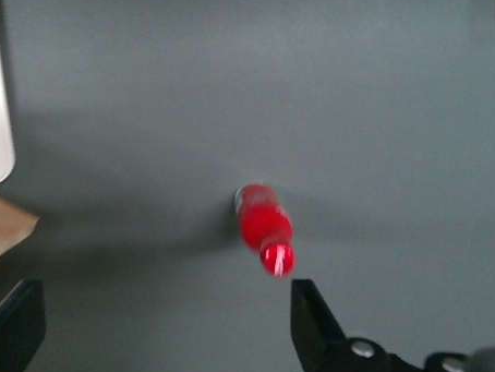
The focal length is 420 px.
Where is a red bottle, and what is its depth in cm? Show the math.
Position in the image: (265, 222)
Edges: (245, 242), (288, 216)
Apparent size = sqrt((288 - 245)^2 + (242 - 216)^2) = 50 px
True size ≈ 5.1 cm
Distance from the camera = focal length * true size / apparent size = 420 * 5.1 / 50 = 42.8 cm
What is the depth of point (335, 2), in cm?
50.8
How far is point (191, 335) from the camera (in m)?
0.57
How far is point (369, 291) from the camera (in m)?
0.56
